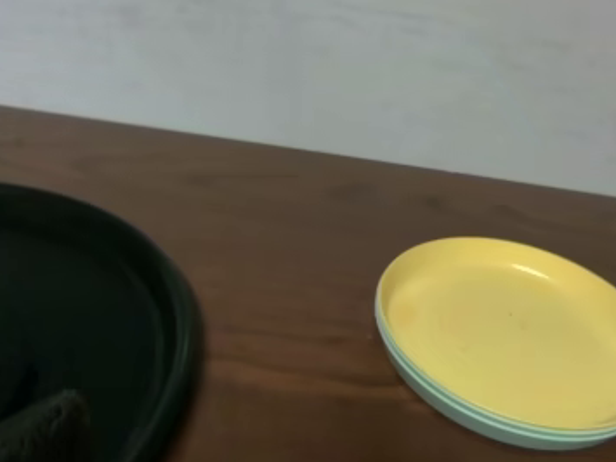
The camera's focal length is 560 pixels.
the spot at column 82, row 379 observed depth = 0.312 m
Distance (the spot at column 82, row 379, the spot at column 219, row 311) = 0.092 m
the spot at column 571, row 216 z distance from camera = 0.539 m
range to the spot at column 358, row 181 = 0.553 m
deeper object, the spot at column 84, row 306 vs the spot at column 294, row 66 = The spot at column 294, row 66
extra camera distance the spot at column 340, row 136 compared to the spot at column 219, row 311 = 0.224 m
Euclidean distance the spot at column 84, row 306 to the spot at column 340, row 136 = 0.327 m
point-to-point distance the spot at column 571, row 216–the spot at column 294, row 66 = 0.315 m
